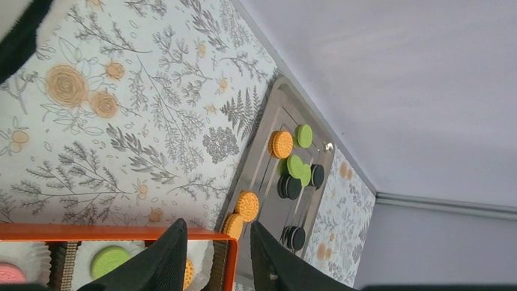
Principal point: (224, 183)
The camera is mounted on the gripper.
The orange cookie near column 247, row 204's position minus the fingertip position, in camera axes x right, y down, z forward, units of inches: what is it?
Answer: (1.5, 0.5, 14.0)
